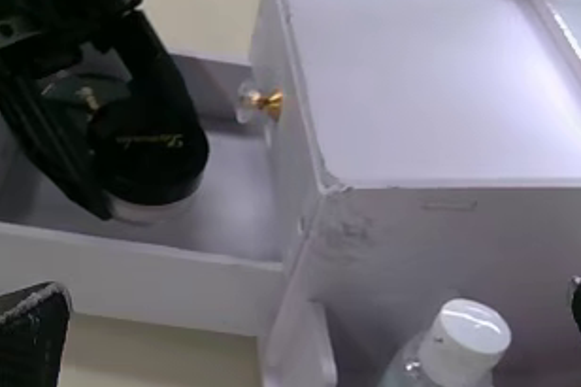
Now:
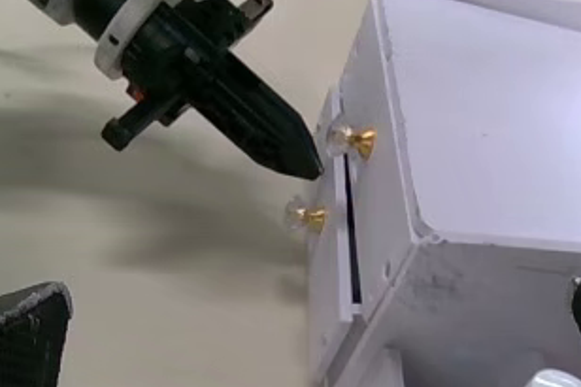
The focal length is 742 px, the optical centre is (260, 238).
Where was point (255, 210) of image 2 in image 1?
hidden
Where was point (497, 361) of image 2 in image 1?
[417, 303]
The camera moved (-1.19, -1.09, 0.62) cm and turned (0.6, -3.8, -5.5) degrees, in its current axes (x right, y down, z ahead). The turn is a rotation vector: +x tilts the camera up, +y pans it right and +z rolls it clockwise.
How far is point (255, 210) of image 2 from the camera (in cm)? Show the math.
In image 1: hidden, so can't triangulate
Depth by eye ~ 39.0 cm
